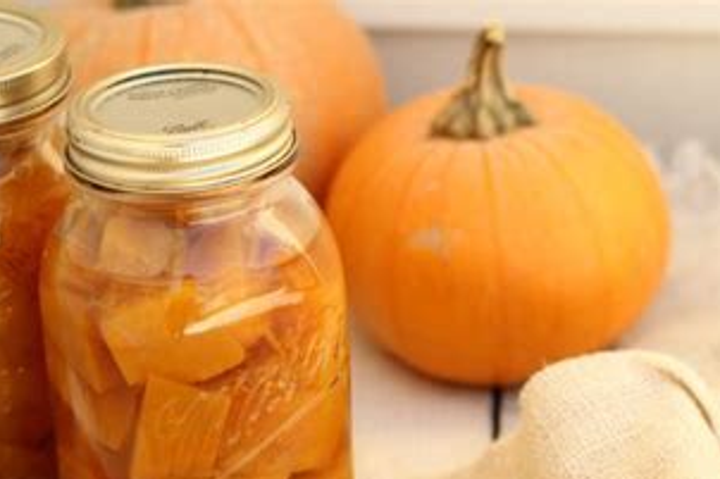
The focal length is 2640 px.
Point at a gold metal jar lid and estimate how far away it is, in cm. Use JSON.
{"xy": [180, 129], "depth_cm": 82.0}
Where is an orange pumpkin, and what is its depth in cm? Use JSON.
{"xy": [499, 227], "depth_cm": 98.2}
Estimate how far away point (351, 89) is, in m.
1.062
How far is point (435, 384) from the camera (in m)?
1.031
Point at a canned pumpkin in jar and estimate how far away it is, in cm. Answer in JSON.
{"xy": [194, 341], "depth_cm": 82.9}
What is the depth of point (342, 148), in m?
1.062
